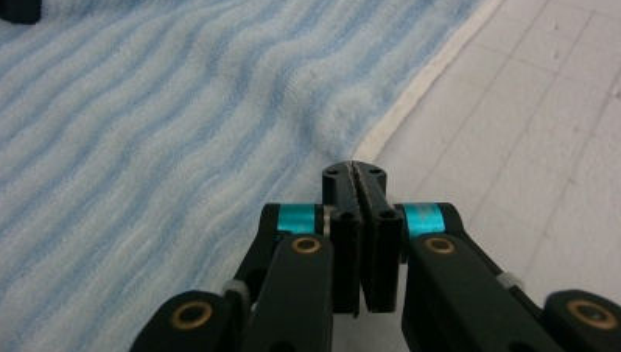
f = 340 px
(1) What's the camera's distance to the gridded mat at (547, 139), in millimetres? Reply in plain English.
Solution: The gridded mat at (547, 139) lies at roughly 123 millimetres from the camera.
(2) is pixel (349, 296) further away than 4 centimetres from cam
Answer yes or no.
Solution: Yes.
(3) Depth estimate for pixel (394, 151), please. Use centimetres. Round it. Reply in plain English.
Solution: Relative to the camera, pixel (394, 151) sits at a depth of 13 centimetres.
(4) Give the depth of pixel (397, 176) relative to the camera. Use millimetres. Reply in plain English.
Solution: Relative to the camera, pixel (397, 176) sits at a depth of 120 millimetres.
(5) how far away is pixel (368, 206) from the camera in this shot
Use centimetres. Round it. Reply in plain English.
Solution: Pixel (368, 206) is at a depth of 8 centimetres.
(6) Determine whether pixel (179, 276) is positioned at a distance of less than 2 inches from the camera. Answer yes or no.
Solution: No.
